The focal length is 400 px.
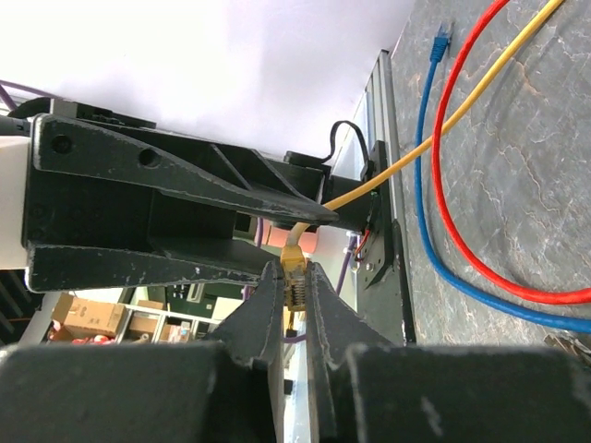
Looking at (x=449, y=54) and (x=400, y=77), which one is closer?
(x=449, y=54)

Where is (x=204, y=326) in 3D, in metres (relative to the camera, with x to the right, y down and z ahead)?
(-0.894, 1.033, 3.936)

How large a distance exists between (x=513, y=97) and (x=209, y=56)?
559 millimetres

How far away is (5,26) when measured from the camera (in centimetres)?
67.7

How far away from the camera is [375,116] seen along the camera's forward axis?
611mm

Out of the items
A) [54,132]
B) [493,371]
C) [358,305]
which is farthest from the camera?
[358,305]

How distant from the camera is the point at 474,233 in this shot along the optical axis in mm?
277

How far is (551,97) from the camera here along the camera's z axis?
0.740 feet

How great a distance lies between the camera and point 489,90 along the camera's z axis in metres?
0.294

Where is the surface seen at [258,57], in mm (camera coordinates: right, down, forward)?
(-64, -282, 687)

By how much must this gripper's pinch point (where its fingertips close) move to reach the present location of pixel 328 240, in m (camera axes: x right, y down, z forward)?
(0.056, 0.015, 0.541)

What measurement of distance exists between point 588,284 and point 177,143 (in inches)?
7.92

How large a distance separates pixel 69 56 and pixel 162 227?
2.238 feet

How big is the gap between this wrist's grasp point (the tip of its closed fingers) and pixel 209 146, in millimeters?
90

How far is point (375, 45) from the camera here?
2.144 feet

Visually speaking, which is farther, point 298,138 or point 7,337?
point 7,337

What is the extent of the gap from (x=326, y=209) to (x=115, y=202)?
3.83 inches

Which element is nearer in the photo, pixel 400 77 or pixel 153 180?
pixel 153 180

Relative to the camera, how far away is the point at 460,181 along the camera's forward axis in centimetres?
31.2

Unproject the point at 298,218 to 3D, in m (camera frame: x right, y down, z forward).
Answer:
(0.001, -0.001, 0.162)

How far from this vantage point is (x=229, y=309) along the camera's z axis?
3.882m

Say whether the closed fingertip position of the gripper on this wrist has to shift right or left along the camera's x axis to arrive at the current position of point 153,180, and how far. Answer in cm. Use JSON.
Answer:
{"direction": "left", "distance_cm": 6.1}

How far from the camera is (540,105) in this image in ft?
0.766

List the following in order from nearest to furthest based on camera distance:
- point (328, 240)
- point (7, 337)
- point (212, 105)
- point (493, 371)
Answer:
point (493, 371) < point (328, 240) < point (212, 105) < point (7, 337)

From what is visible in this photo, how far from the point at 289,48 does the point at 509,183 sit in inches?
20.42

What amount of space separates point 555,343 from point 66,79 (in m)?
0.853

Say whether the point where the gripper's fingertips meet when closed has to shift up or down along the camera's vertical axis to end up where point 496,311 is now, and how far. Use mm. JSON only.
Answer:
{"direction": "down", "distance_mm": 36}
